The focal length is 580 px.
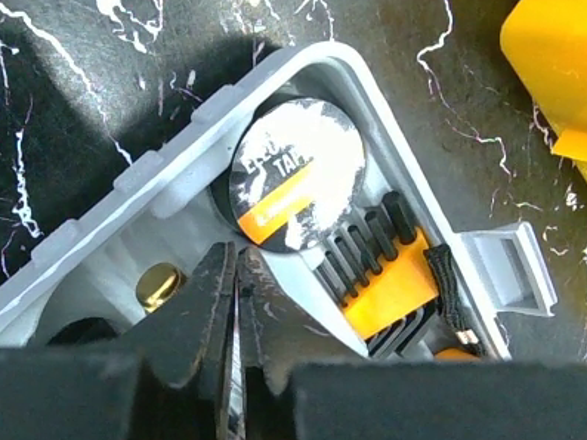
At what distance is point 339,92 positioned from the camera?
0.507 ft

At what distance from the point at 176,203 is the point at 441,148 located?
0.10 m

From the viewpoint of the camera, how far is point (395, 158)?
0.17 meters

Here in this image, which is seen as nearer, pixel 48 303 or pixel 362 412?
pixel 362 412

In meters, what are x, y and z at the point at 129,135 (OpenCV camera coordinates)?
(-0.042, -0.022, 0.144)

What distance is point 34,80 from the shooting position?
12.7 centimetres

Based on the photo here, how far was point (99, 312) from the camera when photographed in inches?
6.13

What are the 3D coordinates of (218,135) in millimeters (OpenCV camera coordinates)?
(-18, -20, 132)

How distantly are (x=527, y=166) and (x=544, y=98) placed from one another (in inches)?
1.25

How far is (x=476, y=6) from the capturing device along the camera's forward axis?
0.19 meters

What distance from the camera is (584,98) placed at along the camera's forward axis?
19.2 centimetres

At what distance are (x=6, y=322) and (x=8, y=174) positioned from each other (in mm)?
34

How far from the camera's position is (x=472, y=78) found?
0.20 metres

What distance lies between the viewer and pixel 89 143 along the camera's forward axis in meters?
0.14

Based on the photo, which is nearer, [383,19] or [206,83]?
[206,83]

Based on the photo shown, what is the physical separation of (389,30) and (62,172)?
10.6cm

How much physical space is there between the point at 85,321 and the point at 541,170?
0.18 m

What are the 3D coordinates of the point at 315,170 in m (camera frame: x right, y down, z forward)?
(0.006, -0.013, 0.154)

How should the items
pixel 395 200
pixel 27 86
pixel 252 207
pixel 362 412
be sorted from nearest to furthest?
1. pixel 362 412
2. pixel 27 86
3. pixel 252 207
4. pixel 395 200

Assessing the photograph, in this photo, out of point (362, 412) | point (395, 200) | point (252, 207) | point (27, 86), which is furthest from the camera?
point (395, 200)

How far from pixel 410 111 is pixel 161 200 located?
9.3 centimetres

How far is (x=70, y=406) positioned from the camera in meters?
0.04

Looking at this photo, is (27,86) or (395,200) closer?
(27,86)
